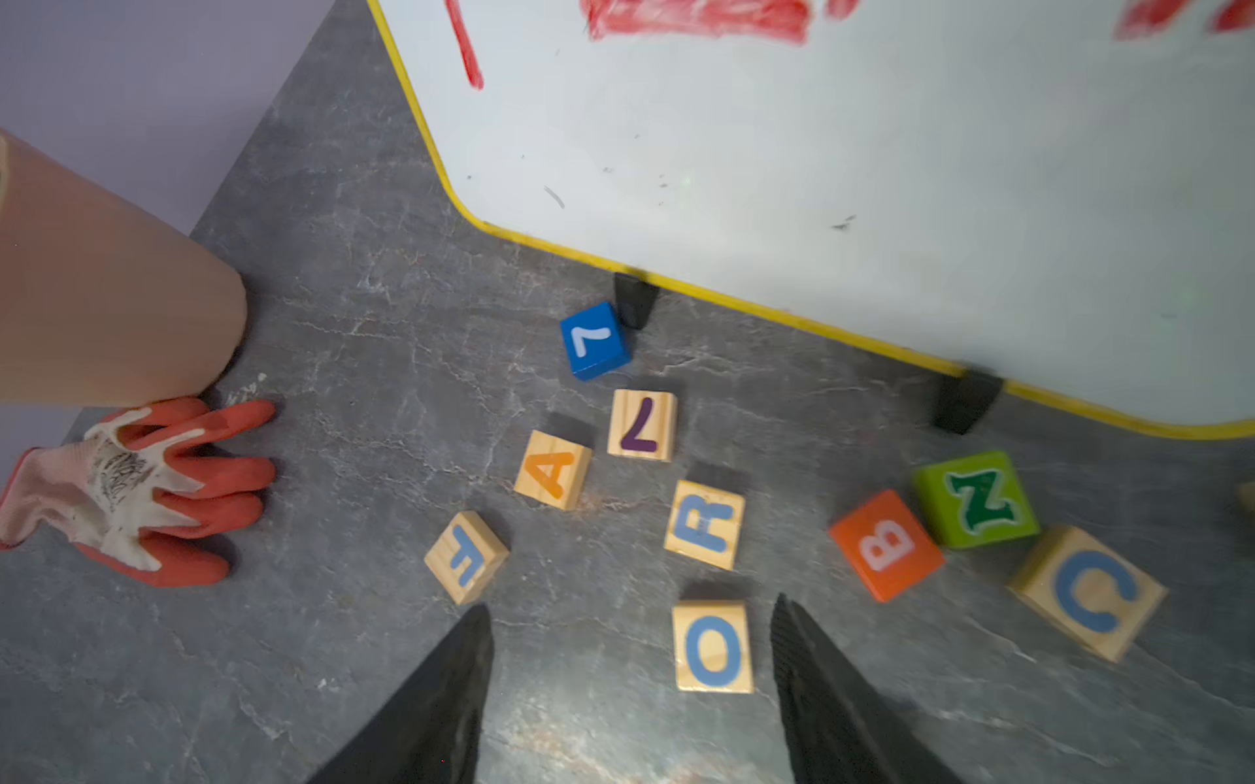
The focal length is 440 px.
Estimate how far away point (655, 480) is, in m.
0.214
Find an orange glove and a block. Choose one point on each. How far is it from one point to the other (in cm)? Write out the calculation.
Orange glove: pixel (135, 488), depth ≈ 26.9 cm
Block: pixel (553, 470), depth ≈ 21.4 cm
Offset across the image ≈ 26.7 cm
Depth offset = 26.9 - 21.4 = 5.5 cm
Total distance = sqrt(offset across the image^2 + depth offset^2) = sqrt(26.7^2 + 5.5^2) = 27.3 cm
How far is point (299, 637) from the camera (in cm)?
24.7
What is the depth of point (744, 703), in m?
0.183
